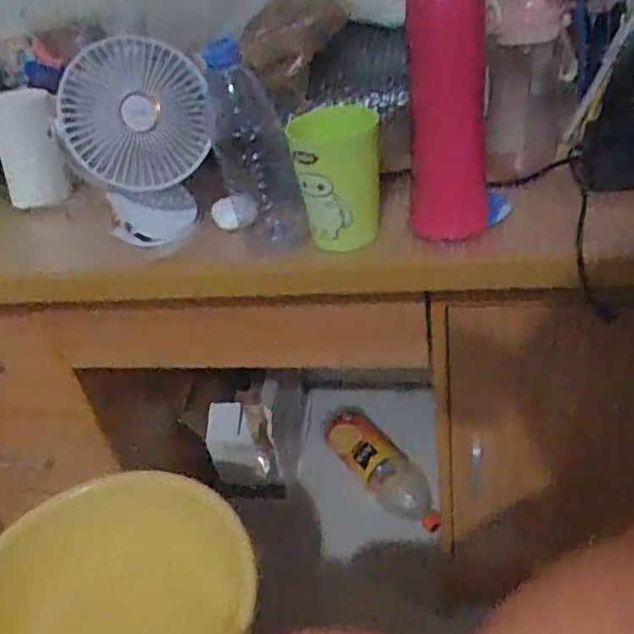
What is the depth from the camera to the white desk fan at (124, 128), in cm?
65.1
